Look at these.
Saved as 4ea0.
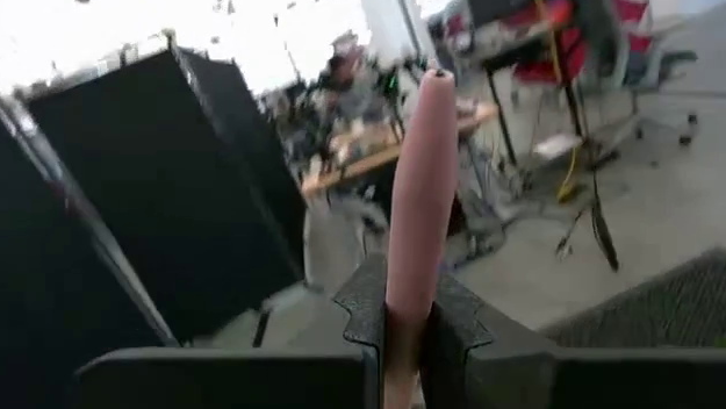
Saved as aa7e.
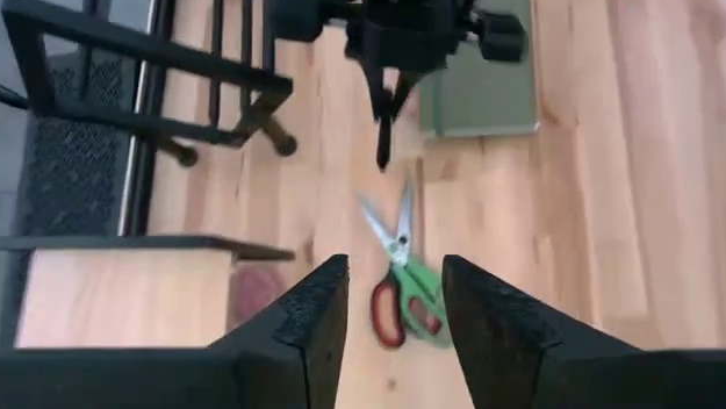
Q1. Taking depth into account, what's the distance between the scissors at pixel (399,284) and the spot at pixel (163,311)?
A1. Around 0.23 meters.

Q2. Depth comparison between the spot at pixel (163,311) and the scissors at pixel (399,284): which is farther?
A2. The scissors at pixel (399,284).

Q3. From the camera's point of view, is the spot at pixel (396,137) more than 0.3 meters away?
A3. Yes.

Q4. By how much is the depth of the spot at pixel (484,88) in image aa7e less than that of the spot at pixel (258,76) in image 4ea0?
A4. 3.23 meters.

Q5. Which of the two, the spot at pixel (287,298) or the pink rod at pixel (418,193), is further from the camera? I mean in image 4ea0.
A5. The spot at pixel (287,298).

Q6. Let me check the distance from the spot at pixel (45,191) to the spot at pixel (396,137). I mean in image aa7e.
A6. Around 0.71 meters.

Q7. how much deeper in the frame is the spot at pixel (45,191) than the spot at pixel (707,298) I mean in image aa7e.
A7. Around 0.35 meters.

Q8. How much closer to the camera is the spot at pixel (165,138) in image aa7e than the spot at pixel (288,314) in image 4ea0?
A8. 2.11 meters.

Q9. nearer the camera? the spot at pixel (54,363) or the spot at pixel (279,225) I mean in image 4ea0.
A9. The spot at pixel (54,363).

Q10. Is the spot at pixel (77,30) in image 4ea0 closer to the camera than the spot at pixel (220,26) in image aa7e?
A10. No.

